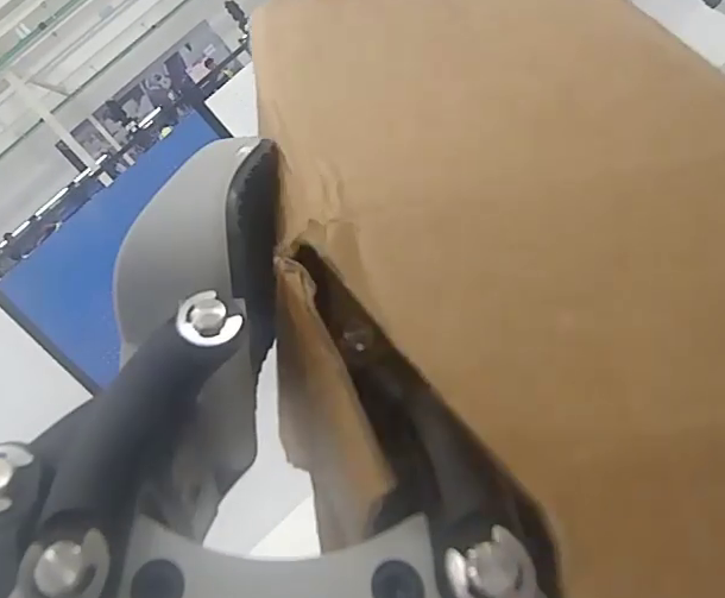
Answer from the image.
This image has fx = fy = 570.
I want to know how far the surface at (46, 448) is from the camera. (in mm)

75 millimeters.

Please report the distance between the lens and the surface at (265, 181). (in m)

0.110 meters.

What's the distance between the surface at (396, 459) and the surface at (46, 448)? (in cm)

4.7 centimeters.

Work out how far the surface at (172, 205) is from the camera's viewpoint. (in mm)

107 millimeters.

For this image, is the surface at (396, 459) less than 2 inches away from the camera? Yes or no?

No.

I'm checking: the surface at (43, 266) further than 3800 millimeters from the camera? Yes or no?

No.

